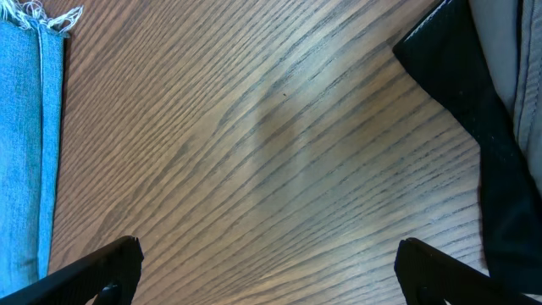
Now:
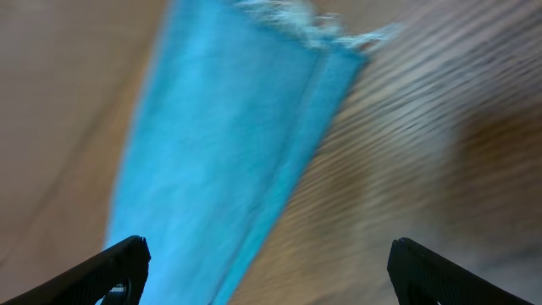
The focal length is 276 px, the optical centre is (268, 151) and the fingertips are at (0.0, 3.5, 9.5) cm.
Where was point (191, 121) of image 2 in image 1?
out of view
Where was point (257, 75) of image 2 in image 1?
out of view
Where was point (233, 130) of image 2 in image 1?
out of view
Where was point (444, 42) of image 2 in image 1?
[107, 20]
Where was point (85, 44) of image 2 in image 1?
out of view
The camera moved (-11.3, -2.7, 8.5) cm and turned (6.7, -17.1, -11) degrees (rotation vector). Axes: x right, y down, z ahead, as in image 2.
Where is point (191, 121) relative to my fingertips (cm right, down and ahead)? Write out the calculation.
Same point in image 1: out of view, so can't triangulate
Depth by eye ≈ 22.4 cm
Right of the camera = (x − centre x) × depth / focal length = (191 − 268) × 22.4 / 276 = -6.2 cm
Down from the camera = (y − centre y) × depth / focal length = (121 − 151) × 22.4 / 276 = -2.4 cm
From the fingertips = (right, down, depth) − fingertips = (-6.2, -2.4, 22.4) − (0.0, 3.5, 9.5) = (-6.2, -5.9, 12.9) cm
Would closing now pinch that exact spot? no
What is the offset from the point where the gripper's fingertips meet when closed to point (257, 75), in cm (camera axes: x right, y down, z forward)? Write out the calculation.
Same point in image 1: out of view, so can't triangulate
Depth by eye ≈ 18.3 cm
Right of the camera = (x − centre x) × depth / focal length = (257 − 268) × 18.3 / 276 = -0.7 cm
Down from the camera = (y − centre y) × depth / focal length = (75 − 151) × 18.3 / 276 = -5.0 cm
From the fingertips = (right, down, depth) − fingertips = (-0.7, -5.0, 18.3) − (0.0, 3.5, 9.5) = (-0.7, -8.5, 8.8) cm
Would closing now pinch that exact spot? no
